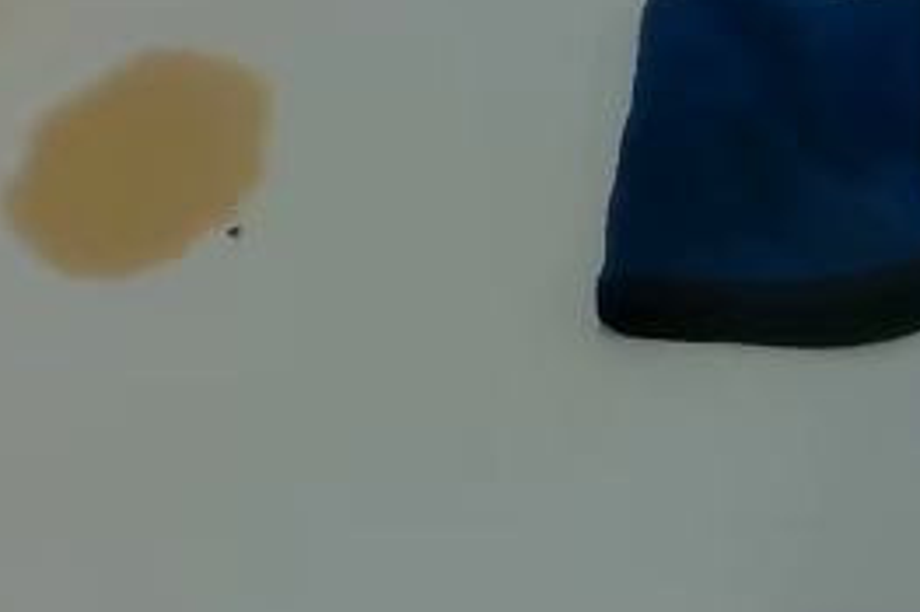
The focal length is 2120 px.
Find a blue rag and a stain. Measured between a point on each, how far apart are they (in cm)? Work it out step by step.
Blue rag: at (820, 127), depth ≈ 59.6 cm
Stain: at (148, 162), depth ≈ 62.3 cm
Difference in the image plane ≈ 19.3 cm
Depth difference = 62.3 − 59.6 = 2.7 cm
Total distance = √(difference in the image plane² + depth difference²) = √(19.3² + 2.7²) = 19.5 cm
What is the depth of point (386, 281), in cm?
59.3
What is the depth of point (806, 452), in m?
0.55
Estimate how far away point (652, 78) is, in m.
0.61
